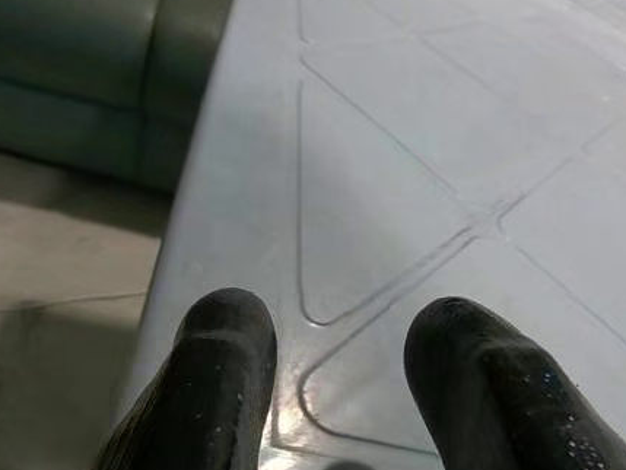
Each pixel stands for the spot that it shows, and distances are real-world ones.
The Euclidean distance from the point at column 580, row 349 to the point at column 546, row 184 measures 95 millimeters.
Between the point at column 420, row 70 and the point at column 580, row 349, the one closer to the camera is the point at column 580, row 349.
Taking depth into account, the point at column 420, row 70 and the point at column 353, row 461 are 223 millimeters apart.
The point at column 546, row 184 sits 239 millimeters from the camera.
